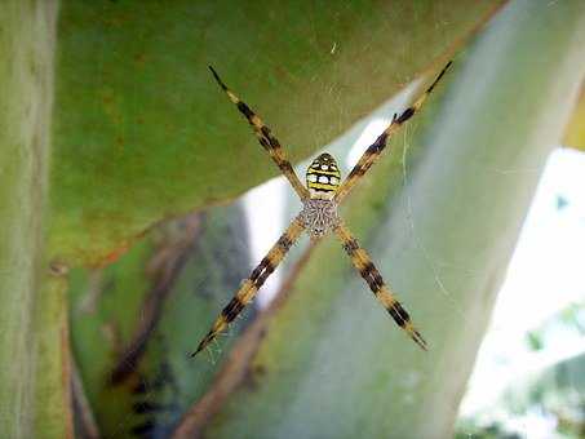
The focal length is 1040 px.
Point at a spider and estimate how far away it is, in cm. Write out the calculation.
Location: (318, 216)
Opposite edges: (194, 355), (450, 61)
Size in the image = sqrt((450 - 194)^2 + (355 - 61)^2) = 390 px
Physical size ≈ 5.8 cm
Depth = focal length * physical size / size in the image = 1040 * 5.8 / 390 = 15.5 cm
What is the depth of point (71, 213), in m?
0.115
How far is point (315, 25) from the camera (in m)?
0.116
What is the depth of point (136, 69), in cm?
11.3
